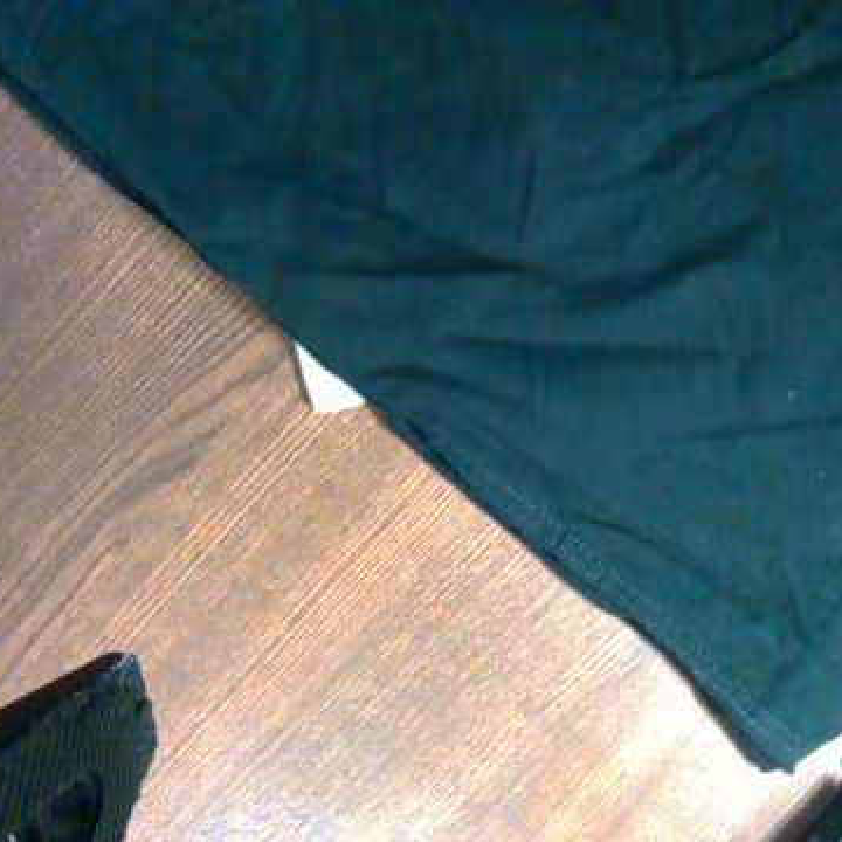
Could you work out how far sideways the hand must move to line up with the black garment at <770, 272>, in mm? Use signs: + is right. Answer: +108
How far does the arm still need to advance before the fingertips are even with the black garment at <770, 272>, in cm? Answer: 23.2
